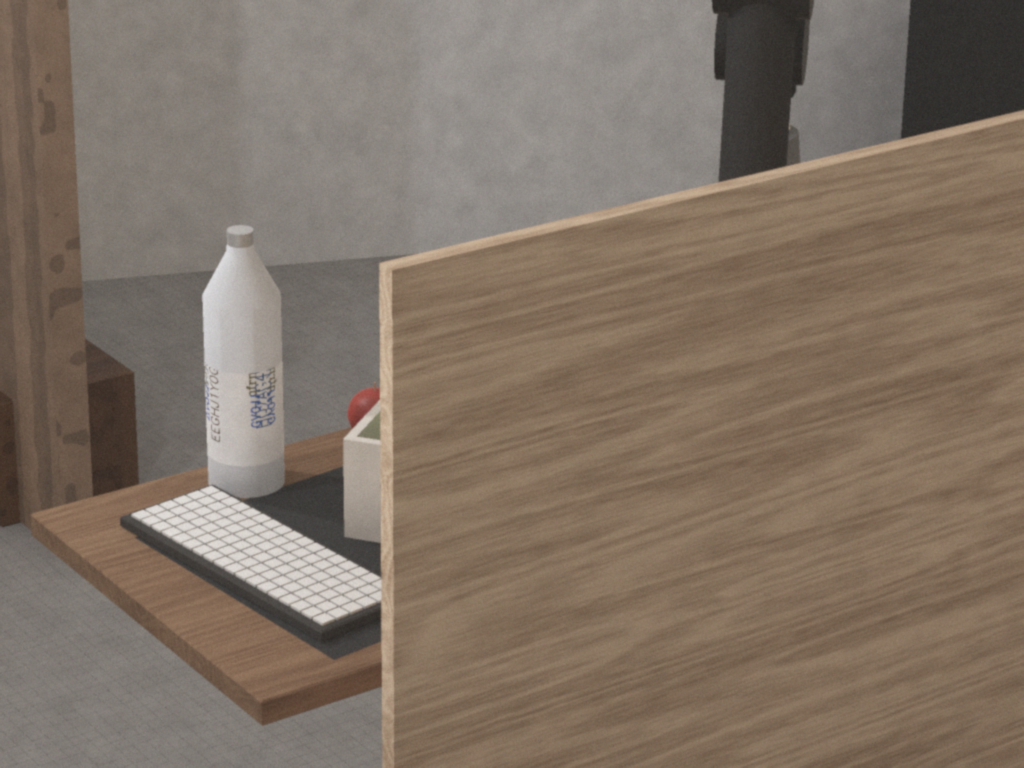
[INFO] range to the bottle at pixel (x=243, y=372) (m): 3.27
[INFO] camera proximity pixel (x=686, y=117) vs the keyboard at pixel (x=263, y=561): keyboard at pixel (x=263, y=561)
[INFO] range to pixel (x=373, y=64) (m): 6.20
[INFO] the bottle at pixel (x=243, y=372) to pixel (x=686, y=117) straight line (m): 3.29
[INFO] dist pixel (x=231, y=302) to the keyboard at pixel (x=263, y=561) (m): 0.30
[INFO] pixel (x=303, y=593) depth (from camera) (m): 3.09
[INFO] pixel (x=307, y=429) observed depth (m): 5.55
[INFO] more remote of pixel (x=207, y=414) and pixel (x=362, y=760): pixel (x=362, y=760)
